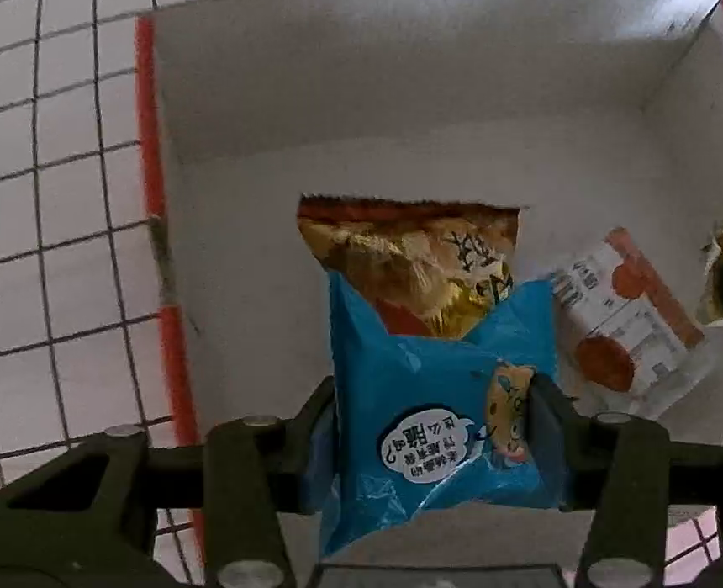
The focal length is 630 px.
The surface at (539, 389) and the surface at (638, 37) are 24 cm apart.
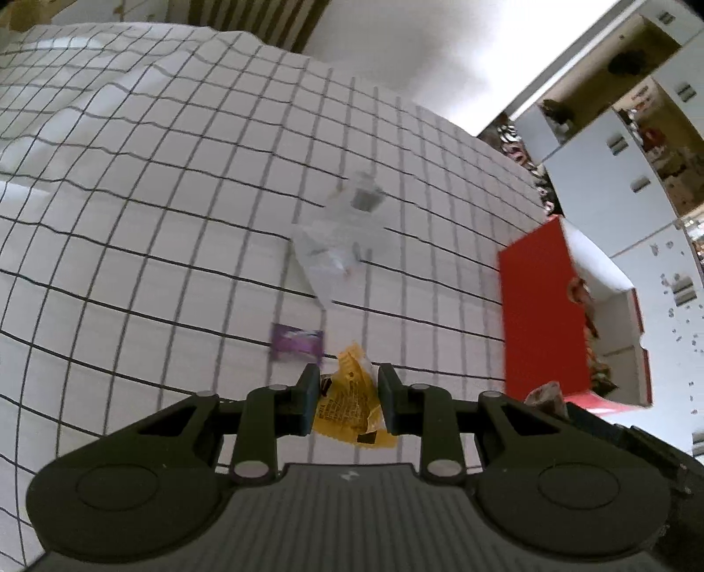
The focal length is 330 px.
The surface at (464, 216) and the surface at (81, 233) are 43 cm apart.
